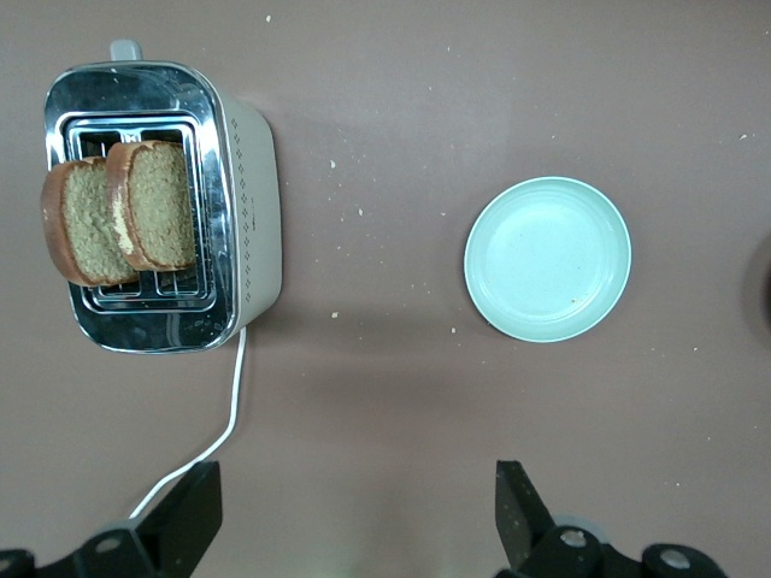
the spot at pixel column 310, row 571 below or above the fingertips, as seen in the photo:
below
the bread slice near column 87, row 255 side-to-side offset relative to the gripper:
left by 23.0 centimeters
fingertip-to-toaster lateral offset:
left by 20.2 centimeters
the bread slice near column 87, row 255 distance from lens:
36.8 centimeters
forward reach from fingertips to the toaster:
22.7 centimeters
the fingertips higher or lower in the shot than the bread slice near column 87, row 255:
lower
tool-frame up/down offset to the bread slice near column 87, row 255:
up by 7.4 centimeters
